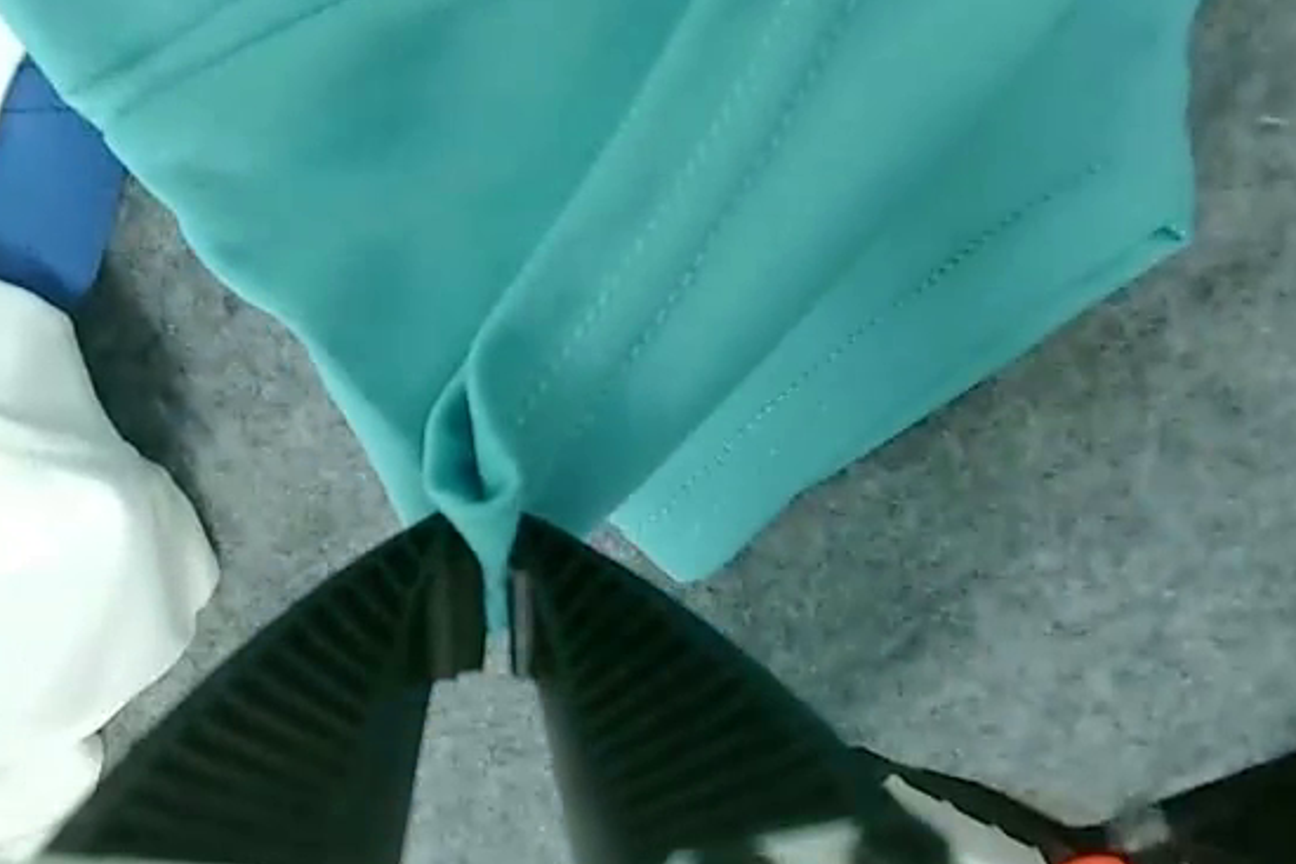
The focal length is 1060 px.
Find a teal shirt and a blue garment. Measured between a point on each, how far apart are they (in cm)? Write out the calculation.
Teal shirt: at (498, 34), depth ≈ 14.9 cm
Blue garment: at (43, 198), depth ≈ 15.9 cm
Difference across the image ≈ 7.2 cm
Depth difference = 15.9 - 14.9 = 1.0 cm
Distance = √(difference across the image² + depth difference²) = √(7.2² + 1.0²) = 7.3 cm
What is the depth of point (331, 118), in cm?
15.0
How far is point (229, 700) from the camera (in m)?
0.10
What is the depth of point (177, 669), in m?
0.21
